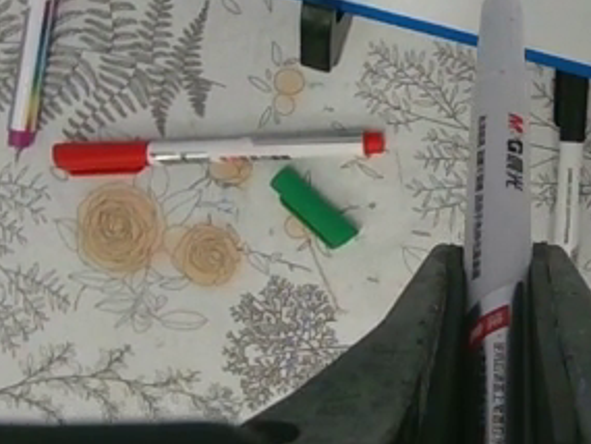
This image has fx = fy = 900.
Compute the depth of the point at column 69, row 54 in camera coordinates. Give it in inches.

16.4

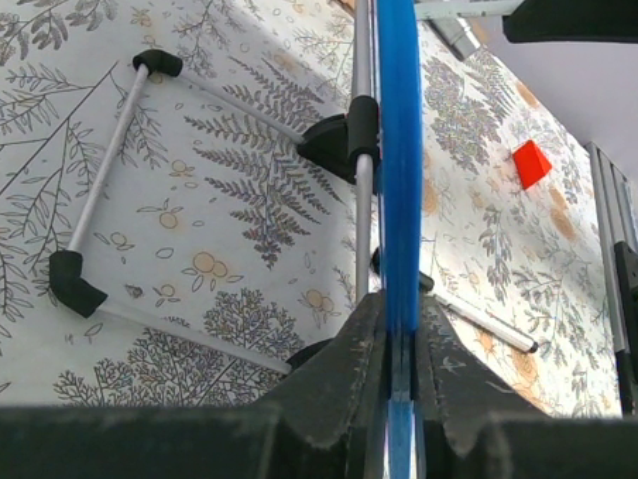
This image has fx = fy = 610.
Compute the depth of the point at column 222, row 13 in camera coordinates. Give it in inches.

15.5

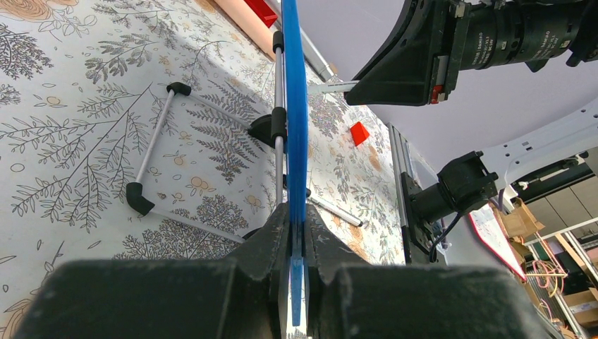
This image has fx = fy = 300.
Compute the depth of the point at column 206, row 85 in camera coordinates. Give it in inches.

14.0

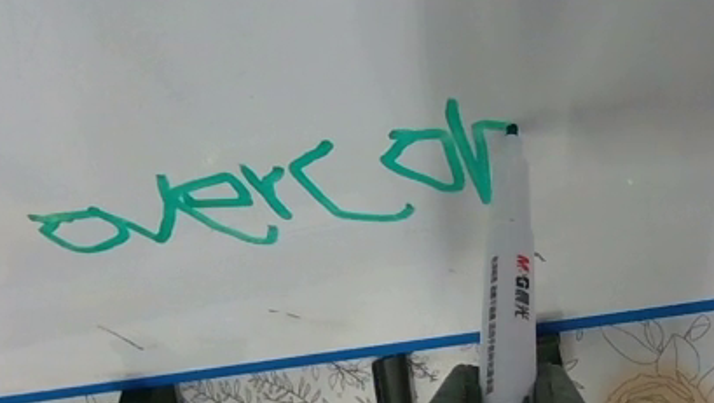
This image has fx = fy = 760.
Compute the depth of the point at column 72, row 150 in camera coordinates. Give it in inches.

7.8

